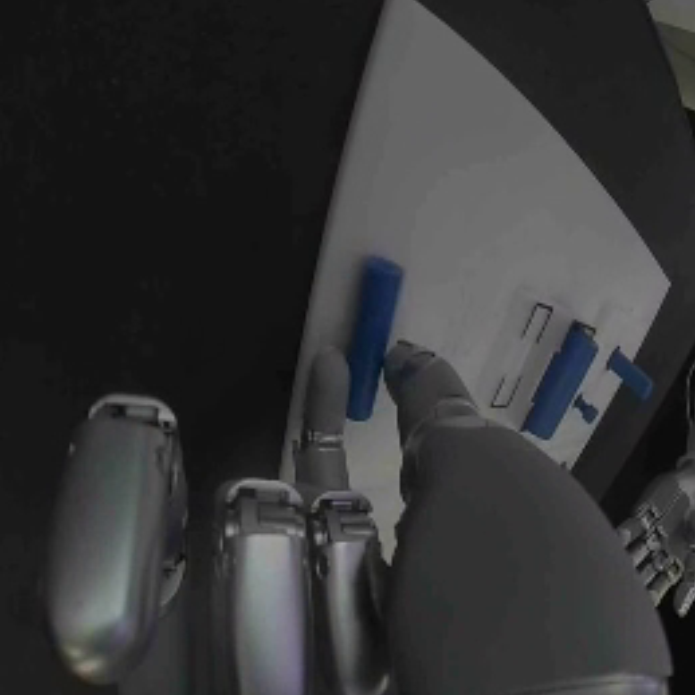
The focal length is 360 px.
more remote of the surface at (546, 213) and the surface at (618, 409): The surface at (618, 409)
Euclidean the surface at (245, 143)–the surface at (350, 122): 3.3 centimetres
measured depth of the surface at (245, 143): 9.8 centimetres
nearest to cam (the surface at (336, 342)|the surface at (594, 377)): The surface at (336, 342)
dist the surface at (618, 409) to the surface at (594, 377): 16.5 centimetres
